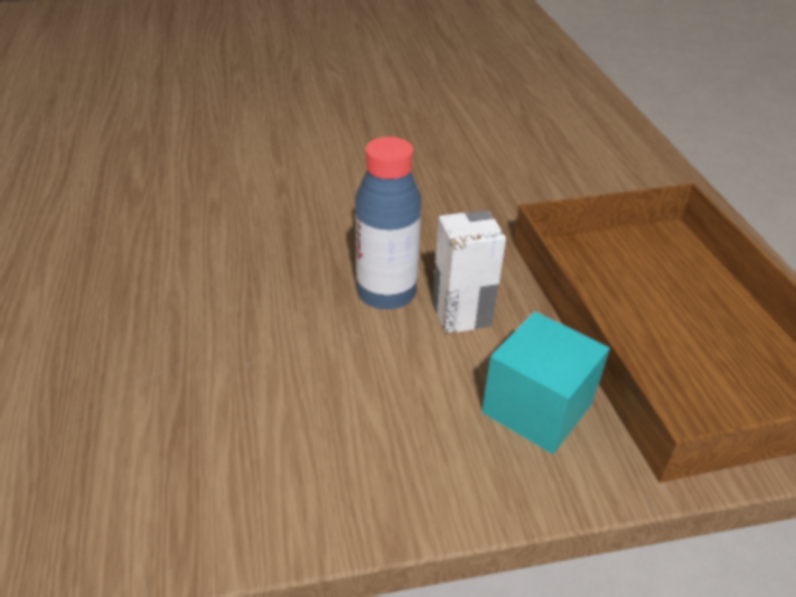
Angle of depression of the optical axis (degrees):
41 degrees
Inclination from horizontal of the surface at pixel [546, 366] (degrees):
0 degrees
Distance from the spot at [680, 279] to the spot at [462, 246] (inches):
8.1 in
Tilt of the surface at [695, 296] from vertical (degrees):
90 degrees
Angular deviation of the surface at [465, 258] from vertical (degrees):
0 degrees
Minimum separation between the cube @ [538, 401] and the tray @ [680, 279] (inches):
0.5 in
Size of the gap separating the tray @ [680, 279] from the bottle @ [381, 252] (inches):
3.6 in
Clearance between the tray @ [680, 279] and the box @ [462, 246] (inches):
2.0 in
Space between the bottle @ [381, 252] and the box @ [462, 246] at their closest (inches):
0.6 in
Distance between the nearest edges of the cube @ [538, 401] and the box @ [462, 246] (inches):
1.7 in
